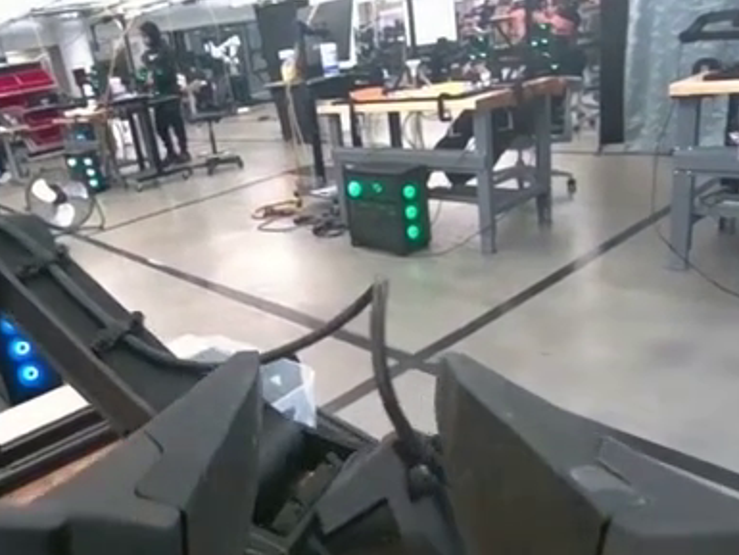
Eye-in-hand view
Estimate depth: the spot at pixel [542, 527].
3.0 inches
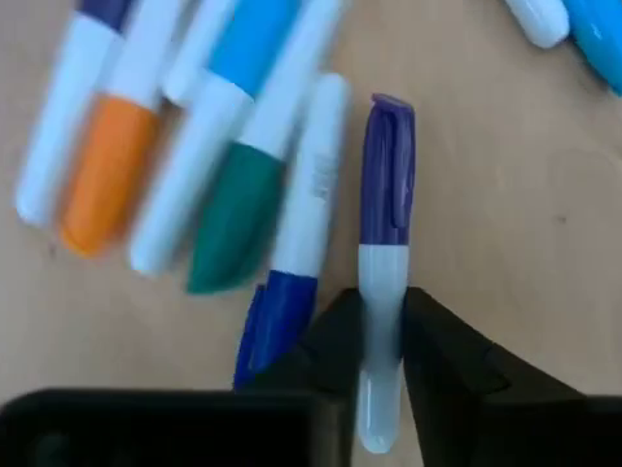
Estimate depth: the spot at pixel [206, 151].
3.8 inches
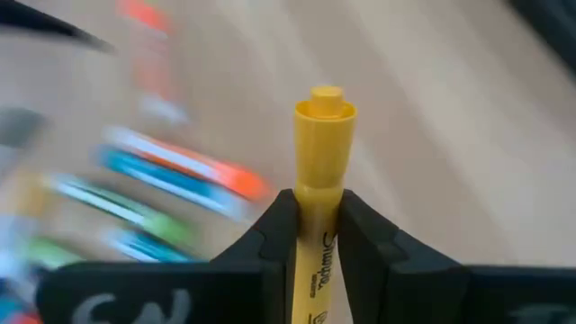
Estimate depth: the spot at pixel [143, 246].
8.5 inches
